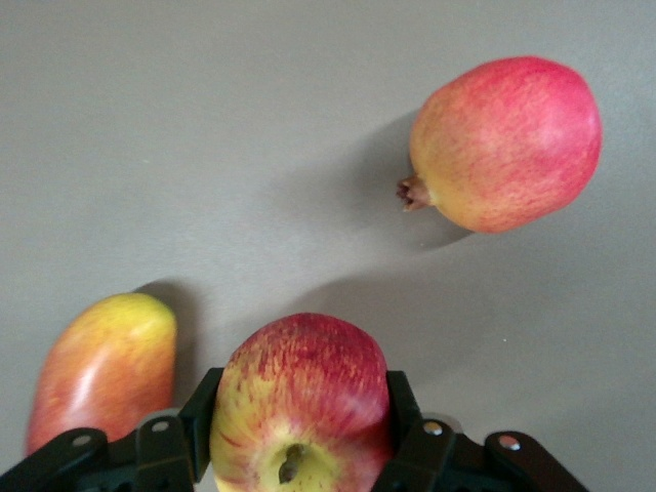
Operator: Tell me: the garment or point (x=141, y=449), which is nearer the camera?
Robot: I can't spot any garment.
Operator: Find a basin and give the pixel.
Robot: I can't spot any basin.
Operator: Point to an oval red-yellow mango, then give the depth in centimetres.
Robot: (x=101, y=369), 18.0 centimetres
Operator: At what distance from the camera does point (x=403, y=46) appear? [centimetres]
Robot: 21.3 centimetres
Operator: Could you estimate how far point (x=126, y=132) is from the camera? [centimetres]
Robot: 22.4 centimetres
